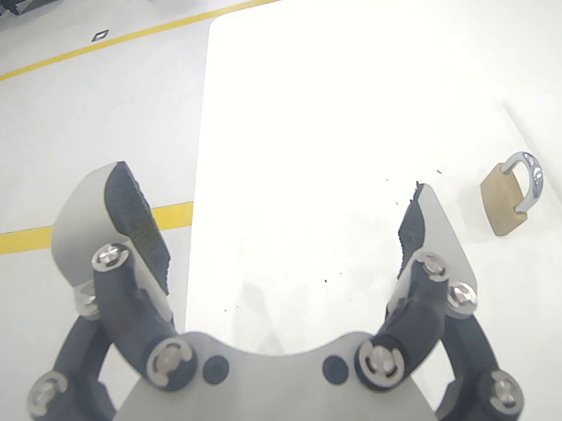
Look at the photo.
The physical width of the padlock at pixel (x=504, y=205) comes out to 0.049 m.
